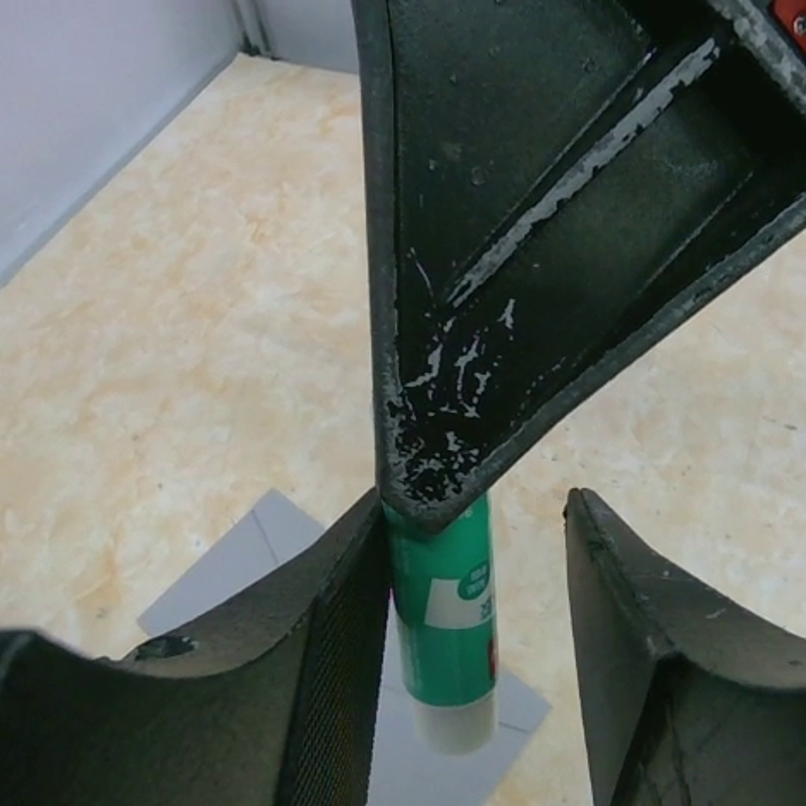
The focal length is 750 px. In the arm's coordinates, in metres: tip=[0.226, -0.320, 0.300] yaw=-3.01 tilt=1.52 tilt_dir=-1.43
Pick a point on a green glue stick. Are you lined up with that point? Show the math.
Green glue stick: pixel (440, 562)
Spot straight below the gripper: (481, 508)
Error right in the picture ≈ -0.006 m
Error up in the picture ≈ -0.019 m
Picture right, in the arm's axes = (cos(yaw), sin(yaw)) = (cos(-3.01), sin(-3.01)) = (-0.991, -0.131)
Picture up, in the arm's axes = (-sin(yaw), cos(yaw)) = (0.131, -0.991)
Move = error right × picture right + error up × picture up = -0.006 × (-0.991, -0.131) + (-0.019) × (0.131, -0.991) = (0.003, 0.020) m
New position = tip + move = (0.226, -0.320) + (0.003, 0.020) = (0.229, -0.300) m
Distance to move = √(0.003² + 0.020²) = 0.02022 m
Lined up (within 0.02 m)? 0.02022 ≥ 0.02, so no
